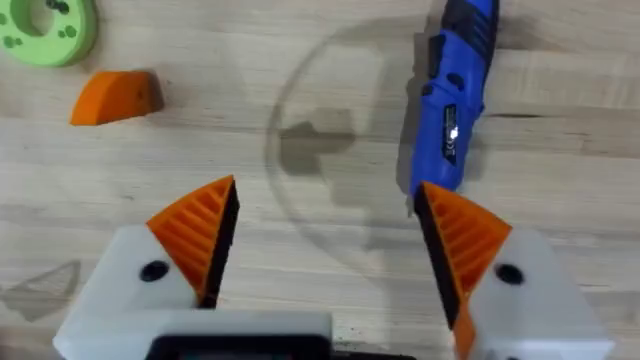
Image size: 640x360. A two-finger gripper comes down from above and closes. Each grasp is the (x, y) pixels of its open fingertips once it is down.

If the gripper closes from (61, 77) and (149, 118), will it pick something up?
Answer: Yes

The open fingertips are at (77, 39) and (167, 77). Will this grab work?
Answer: No

